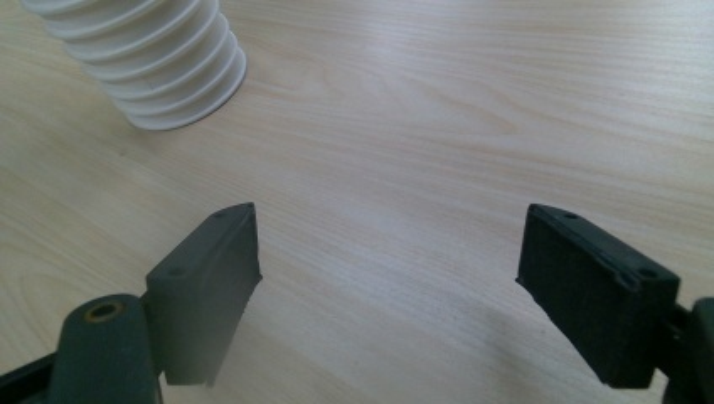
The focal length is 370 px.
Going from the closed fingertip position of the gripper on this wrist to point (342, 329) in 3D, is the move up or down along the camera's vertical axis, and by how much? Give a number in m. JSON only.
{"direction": "down", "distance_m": 0.041}

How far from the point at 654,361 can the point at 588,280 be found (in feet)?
0.055

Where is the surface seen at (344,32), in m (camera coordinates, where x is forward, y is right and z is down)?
(0.245, -0.008, -0.113)

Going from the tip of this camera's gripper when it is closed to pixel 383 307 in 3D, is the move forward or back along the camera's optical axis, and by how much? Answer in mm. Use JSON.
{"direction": "forward", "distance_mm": 26}

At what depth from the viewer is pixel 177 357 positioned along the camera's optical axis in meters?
0.068

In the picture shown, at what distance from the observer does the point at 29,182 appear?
0.222 metres

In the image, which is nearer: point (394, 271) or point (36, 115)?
point (394, 271)

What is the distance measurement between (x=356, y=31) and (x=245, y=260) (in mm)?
202

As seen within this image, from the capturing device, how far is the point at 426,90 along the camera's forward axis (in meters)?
0.199

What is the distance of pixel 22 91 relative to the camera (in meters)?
0.288

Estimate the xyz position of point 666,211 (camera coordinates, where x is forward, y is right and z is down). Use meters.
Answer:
(0.138, 0.117, 0.004)

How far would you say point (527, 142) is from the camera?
0.548 ft

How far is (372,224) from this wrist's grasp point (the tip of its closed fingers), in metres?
0.047

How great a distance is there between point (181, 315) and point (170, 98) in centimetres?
18.0

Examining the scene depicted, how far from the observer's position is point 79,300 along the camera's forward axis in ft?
0.547

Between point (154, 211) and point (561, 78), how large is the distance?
219 millimetres

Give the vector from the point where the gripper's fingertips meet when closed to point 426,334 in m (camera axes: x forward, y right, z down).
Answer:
(0.018, 0.016, 0.041)

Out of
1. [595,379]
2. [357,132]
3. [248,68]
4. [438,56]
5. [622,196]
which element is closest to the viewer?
[595,379]

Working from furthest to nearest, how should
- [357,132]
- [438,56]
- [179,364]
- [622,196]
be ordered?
[438,56], [357,132], [622,196], [179,364]

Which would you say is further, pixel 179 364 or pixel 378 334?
pixel 378 334

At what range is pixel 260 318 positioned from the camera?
5.72 inches

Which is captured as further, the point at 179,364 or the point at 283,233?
the point at 283,233

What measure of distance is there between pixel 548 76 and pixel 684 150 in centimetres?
6.8

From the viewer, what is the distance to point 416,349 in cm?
12.8

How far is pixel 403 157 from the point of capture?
0.176m

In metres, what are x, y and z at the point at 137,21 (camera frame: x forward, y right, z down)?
(0.175, -0.106, -0.087)

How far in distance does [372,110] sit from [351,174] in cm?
4.4
